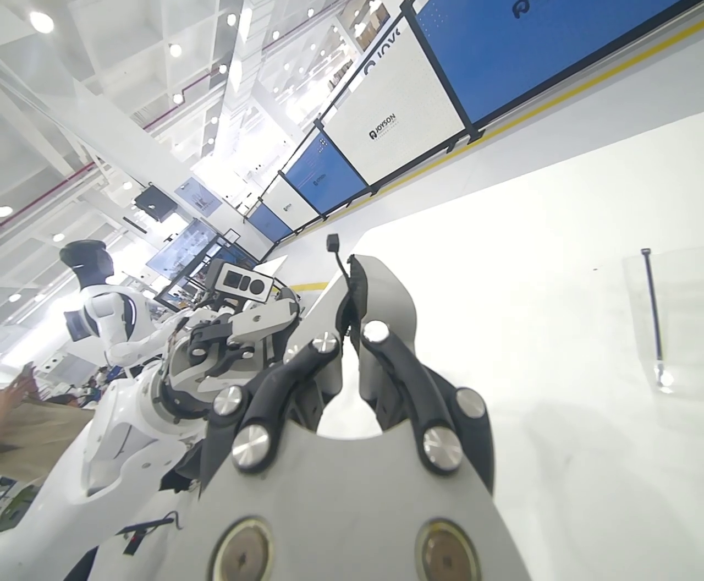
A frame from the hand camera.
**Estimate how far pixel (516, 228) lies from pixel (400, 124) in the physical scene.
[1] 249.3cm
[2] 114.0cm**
[1] 249.3cm

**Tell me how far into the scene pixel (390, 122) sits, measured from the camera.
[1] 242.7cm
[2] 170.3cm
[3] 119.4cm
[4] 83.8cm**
[1] 242.7cm

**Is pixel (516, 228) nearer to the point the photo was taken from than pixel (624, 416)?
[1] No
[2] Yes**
[1] No

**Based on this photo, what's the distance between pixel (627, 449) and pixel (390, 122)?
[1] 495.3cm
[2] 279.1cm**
[2] 279.1cm

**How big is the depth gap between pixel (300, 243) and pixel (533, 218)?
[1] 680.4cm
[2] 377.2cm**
[2] 377.2cm

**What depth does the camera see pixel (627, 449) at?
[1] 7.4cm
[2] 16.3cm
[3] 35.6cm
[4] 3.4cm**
[2] 16.3cm

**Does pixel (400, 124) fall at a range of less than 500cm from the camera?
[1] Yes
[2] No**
[1] Yes

